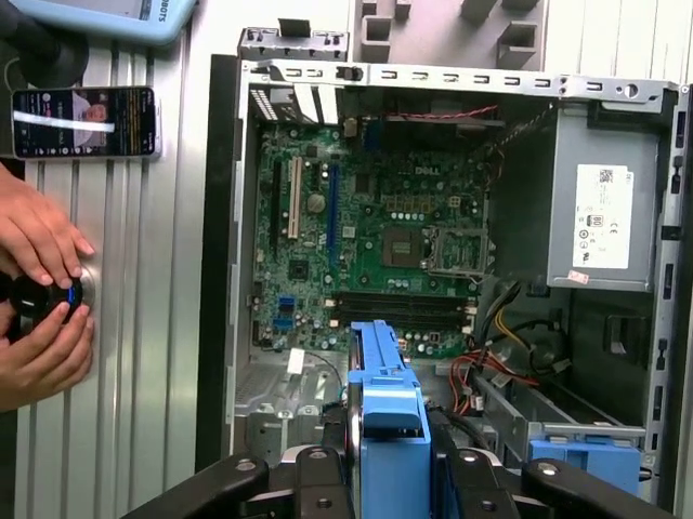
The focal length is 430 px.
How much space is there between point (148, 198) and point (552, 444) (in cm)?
46.5

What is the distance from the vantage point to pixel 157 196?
19.06 inches

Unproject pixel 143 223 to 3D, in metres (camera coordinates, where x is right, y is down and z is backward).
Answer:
(-0.231, -0.047, -0.486)

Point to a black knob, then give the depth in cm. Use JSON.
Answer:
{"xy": [42, 297], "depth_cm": 44.1}

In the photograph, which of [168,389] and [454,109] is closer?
[454,109]

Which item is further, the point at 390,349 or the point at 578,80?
the point at 578,80

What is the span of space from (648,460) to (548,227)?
0.627ft

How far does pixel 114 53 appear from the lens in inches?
18.84

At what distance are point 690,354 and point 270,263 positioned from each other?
0.377 meters

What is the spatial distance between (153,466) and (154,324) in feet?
0.549

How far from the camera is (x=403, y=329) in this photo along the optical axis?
46.5cm

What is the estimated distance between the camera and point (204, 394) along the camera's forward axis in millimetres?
314

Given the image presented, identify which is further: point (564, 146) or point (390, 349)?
point (564, 146)

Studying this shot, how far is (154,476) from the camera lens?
0.497m

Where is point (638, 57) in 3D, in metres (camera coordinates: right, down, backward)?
(0.327, -0.232, -0.474)

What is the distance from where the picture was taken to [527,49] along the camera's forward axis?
0.431 metres

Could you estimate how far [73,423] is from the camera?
0.494 m

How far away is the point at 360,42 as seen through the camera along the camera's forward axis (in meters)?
0.457
